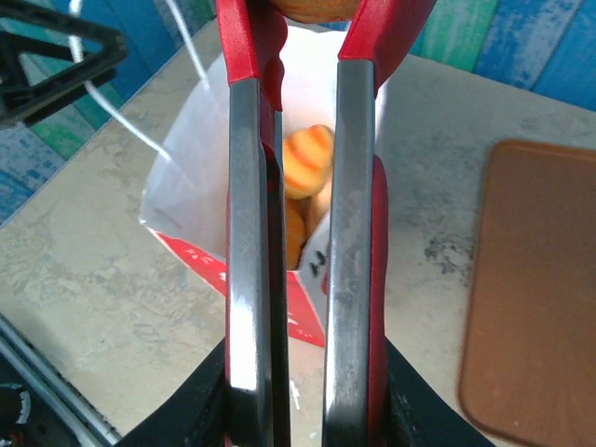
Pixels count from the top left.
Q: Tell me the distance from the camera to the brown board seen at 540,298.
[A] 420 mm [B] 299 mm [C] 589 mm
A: A
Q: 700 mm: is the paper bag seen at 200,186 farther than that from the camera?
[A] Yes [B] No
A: B
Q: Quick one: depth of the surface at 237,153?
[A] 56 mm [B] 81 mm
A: B
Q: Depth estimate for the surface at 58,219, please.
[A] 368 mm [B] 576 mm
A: B
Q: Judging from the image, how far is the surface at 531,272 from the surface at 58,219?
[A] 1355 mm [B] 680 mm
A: B
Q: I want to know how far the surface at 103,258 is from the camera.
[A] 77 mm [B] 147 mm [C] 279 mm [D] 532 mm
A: D
